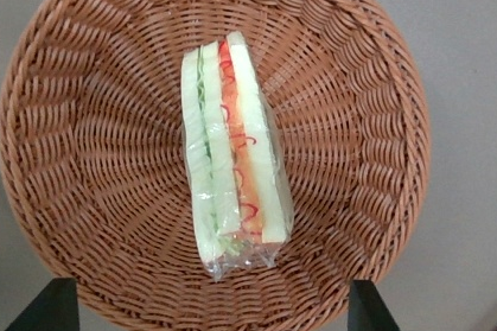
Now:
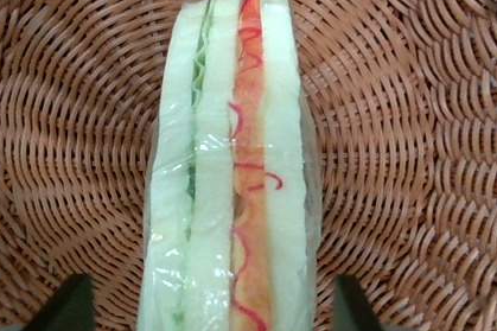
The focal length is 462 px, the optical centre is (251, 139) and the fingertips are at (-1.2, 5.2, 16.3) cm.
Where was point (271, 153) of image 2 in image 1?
[247, 126]
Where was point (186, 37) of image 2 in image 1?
[190, 73]
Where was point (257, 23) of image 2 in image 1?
[229, 57]
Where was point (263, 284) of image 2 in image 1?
[253, 189]
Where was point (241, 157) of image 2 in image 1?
[232, 131]
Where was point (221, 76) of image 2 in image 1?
[213, 91]
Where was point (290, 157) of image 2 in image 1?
[257, 126]
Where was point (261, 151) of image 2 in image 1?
[242, 126]
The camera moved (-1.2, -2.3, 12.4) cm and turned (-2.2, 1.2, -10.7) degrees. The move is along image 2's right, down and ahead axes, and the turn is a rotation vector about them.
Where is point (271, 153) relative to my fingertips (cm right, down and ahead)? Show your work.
In image 1: (247, 126)
Lens distortion: small
Corrected for the turn = (247, 126) rotated by (2.2, -1.2, 10.7) degrees = (242, 107)
Disparity in y = 107 - 153 = -46 px
Pixels from centre = 107 - 139 = -32 px
Depth = (focal length * move down - pixels from centre * move ahead) / disparity = (462 * (-2.3) - (-32) * 12.4) / (-46) = (-1062.6 - (-396.8)) / (-46) = -665.8 / (-46) = 14.5 cm
Right of the camera = (x - centre x) * depth / focal length = (271 - 251) * 14.5 / 462 = 0.6 cm
Down from the camera = (y - centre y) * depth / focal length = (153 - 139) * 14.5 / 462 = 0.4 cm
From the fingertips = (right, down, depth) - fingertips = (0.6, 0.4, 14.5) - (-1.2, 5.2, 16.3) = (1.8, -4.8, -1.8) cm
Between the fingers? no
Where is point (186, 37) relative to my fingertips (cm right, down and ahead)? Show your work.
In image 1: (190, 73)
Lens distortion: small
Corrected for the turn = (190, 73) rotated by (2.2, -1.2, 10.7) degrees = (195, 43)
Disparity in x = 195 - 186 = 9 px, too small to triangulate
Depth ≈ 17.2 cm
Right of the camera = (x - centre x) * depth / focal length = (186 - 251) * 17.2 / 462 = -2.4 cm
Down from the camera = (y - centre y) * depth / focal length = (37 - 139) * 17.2 / 462 = -3.8 cm
From the fingertips = (right, down, depth) - fingertips = (-2.4, -3.8, 17.2) - (-1.2, 5.2, 16.3) = (-1.2, -9.0, 0.9) cm
Between the fingers? no
